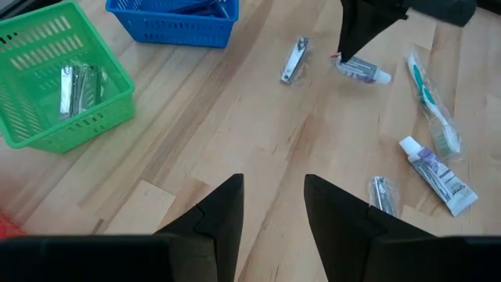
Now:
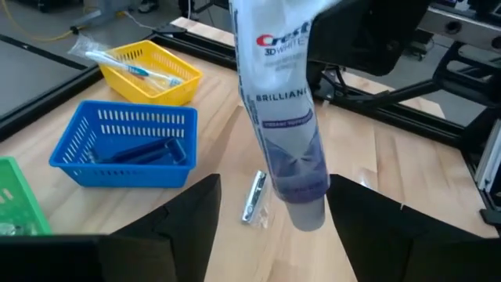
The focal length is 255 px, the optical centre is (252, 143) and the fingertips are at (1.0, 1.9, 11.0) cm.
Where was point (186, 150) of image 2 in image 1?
[229, 5]
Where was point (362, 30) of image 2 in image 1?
out of view
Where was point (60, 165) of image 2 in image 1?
[115, 11]
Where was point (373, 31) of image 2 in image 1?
out of view
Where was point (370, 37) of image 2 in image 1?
out of view
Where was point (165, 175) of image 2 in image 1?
[209, 32]
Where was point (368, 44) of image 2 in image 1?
out of view
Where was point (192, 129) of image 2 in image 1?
out of view
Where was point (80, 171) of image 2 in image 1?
[133, 21]
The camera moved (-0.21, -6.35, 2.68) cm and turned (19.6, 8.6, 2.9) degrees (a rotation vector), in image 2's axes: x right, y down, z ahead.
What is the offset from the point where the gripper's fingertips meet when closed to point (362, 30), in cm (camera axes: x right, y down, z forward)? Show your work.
Match in image 1: out of view, so can't triangulate
Estimated depth ≈ 11.7 cm
Right of the camera = (x - centre x) * depth / focal length = (362 - 252) * 11.7 / 255 = 5.0 cm
Down from the camera = (y - centre y) * depth / focal length = (30 - 143) * 11.7 / 255 = -5.2 cm
From the fingertips = (right, down, depth) - fingertips = (5.0, -5.2, 11.7) - (1.0, 1.9, 11.0) = (4.0, -7.1, 0.7) cm
Is that point where the fingertips would close? no
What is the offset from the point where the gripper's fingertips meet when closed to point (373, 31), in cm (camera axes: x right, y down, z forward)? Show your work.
Match in image 1: out of view, so can't triangulate
Estimated depth ≈ 12.0 cm
Right of the camera = (x - centre x) * depth / focal length = (373 - 252) * 12.0 / 255 = 5.7 cm
Down from the camera = (y - centre y) * depth / focal length = (31 - 143) * 12.0 / 255 = -5.3 cm
From the fingertips = (right, down, depth) - fingertips = (5.7, -5.3, 12.0) - (1.0, 1.9, 11.0) = (4.7, -7.2, 1.0) cm
Is that point where the fingertips would close? no
